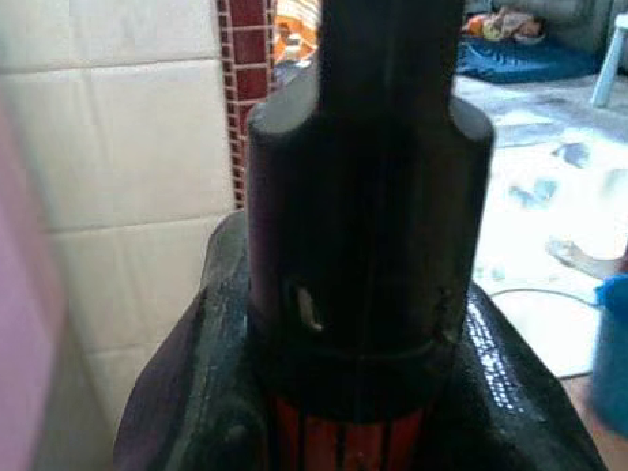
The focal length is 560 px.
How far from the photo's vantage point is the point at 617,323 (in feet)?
3.239

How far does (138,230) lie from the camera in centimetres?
81.7

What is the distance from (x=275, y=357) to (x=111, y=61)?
28.82 inches

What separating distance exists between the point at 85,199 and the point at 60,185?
0.037m

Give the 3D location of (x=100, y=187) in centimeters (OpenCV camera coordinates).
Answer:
(-30.6, -6.8, 77.8)

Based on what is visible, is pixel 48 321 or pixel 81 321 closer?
pixel 48 321

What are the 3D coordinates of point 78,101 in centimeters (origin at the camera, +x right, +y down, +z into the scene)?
(-31.2, -17.7, 71.8)

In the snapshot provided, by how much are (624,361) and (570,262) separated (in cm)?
59.5

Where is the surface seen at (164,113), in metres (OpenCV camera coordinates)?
(-0.205, -0.165, 0.745)

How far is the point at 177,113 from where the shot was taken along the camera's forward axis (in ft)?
2.455

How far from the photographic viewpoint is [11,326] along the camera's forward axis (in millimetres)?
511

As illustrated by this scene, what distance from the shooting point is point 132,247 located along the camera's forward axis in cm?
82.8

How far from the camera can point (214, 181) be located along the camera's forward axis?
0.802 meters

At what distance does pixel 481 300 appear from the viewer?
7.1 cm

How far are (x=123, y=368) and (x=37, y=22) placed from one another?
0.552 meters

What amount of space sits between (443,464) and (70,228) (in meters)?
0.825

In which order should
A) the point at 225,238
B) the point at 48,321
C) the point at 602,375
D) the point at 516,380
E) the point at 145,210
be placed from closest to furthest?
the point at 516,380
the point at 225,238
the point at 48,321
the point at 145,210
the point at 602,375

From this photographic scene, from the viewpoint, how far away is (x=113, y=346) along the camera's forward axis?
901mm

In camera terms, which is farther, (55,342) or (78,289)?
(78,289)

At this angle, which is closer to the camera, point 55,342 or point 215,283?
point 215,283

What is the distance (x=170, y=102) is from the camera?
740mm

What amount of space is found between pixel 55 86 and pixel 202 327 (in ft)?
2.442

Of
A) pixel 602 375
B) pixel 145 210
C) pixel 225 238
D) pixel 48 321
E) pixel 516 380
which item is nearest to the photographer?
pixel 516 380
